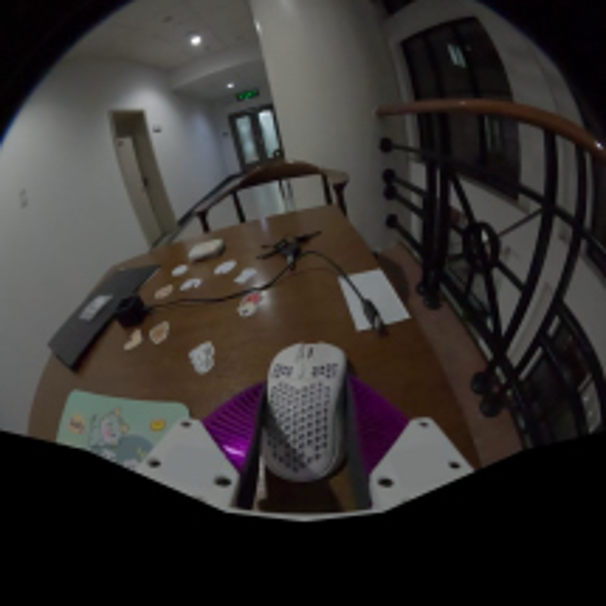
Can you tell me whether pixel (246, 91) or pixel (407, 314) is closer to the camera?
Pixel (407, 314)
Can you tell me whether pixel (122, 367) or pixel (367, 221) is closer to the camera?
Pixel (122, 367)
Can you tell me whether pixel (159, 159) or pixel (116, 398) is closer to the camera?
Pixel (116, 398)
